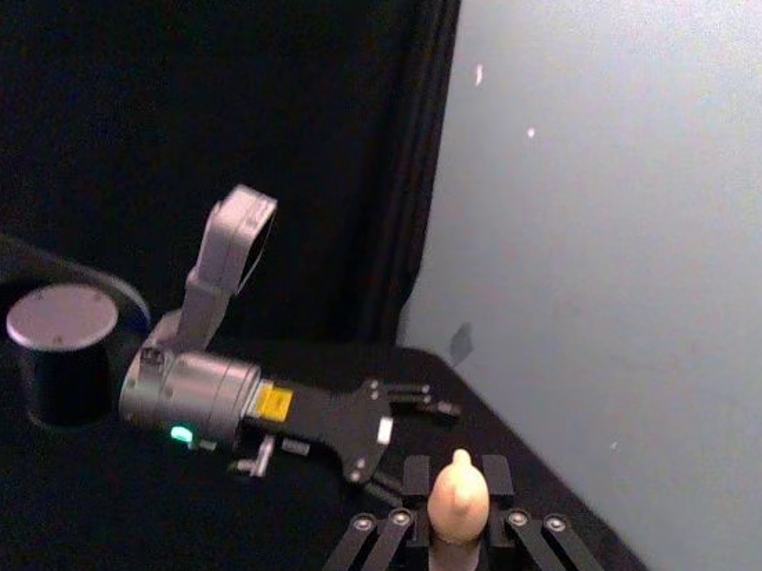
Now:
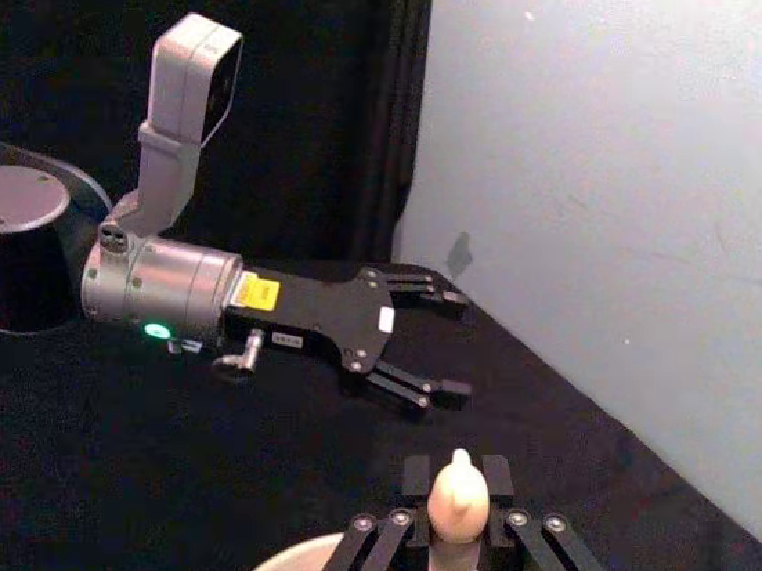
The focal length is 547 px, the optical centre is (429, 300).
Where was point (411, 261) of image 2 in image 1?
[415, 345]
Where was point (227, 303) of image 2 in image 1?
[245, 412]
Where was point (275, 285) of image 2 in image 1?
[288, 396]
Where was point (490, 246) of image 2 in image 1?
[490, 338]
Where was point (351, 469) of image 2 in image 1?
hidden
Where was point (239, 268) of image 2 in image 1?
[258, 378]
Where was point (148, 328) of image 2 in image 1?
[174, 431]
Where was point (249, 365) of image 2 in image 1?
[260, 472]
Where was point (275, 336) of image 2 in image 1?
[285, 443]
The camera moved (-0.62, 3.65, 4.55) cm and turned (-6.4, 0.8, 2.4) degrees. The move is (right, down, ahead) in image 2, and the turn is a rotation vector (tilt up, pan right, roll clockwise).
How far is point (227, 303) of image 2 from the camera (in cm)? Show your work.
In image 1: (245, 412)
Lens distortion: small
Corrected for the turn = (245, 412) rotated by (6.4, -0.8, -2.4) degrees = (243, 358)
Disparity in y = 358 − 303 = 55 px
Pixels from centre = 358 − 300 = 58 px
Depth = (focal length × move down − pixels from centre × move ahead) / disparity = (547 × 3.65 − 58 × 4.55) / 55 = (1996.55 − 263.9) / 55 = 1732.65 / 55 = 31.5 cm
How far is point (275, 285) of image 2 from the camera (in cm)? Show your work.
In image 1: (288, 396)
Lens distortion: small
Corrected for the turn = (288, 396) rotated by (6.4, -0.8, -2.4) degrees = (285, 340)
Disparity in y = 340 − 285 = 55 px
Pixels from centre = 340 − 300 = 40 px
Depth = (focal length × move down − pixels from centre × move ahead) / disparity = (547 × 3.65 − 40 × 4.55) / 55 = (1996.55 − 182) / 55 = 1814.55 / 55 = 33.0 cm
